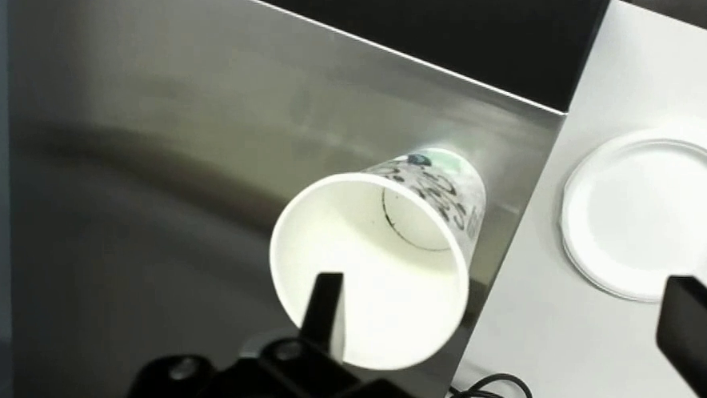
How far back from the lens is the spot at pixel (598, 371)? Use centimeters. The depth is 79.8 cm.
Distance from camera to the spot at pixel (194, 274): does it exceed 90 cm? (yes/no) No
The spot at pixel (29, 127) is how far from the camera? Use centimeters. I'd estimate 45.0 cm.
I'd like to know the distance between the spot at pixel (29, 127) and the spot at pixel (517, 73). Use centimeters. About 35.4 cm, straight-line.
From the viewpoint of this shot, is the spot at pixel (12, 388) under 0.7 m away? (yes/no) Yes
